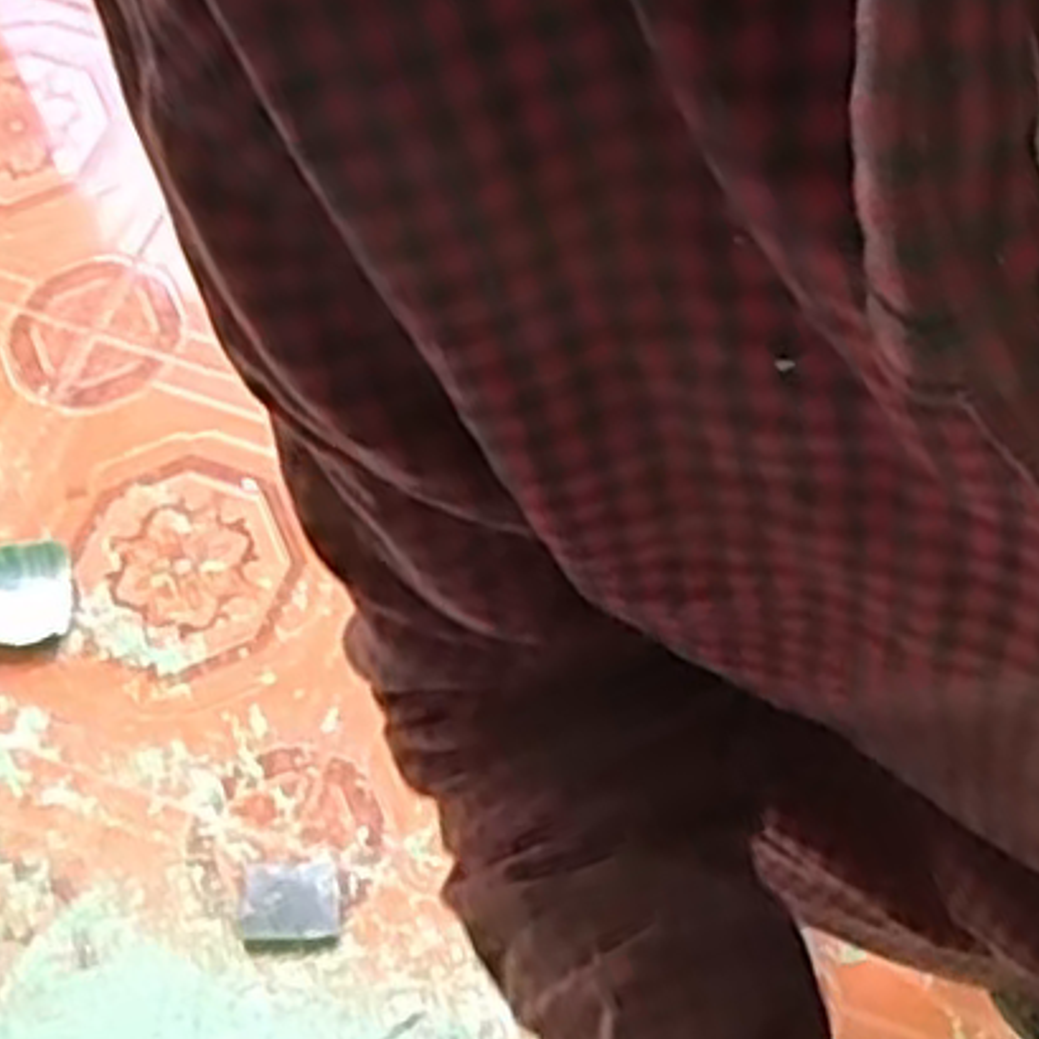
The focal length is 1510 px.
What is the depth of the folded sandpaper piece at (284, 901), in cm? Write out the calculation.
Opposite edges: (239, 901), (343, 901)
Real size: about 9.0 cm
Size in pixels = 343 - 239 = 104 px
Depth = focal length * real size / size in pixels = 1510 * 9.0 / 104 = 130.7 cm
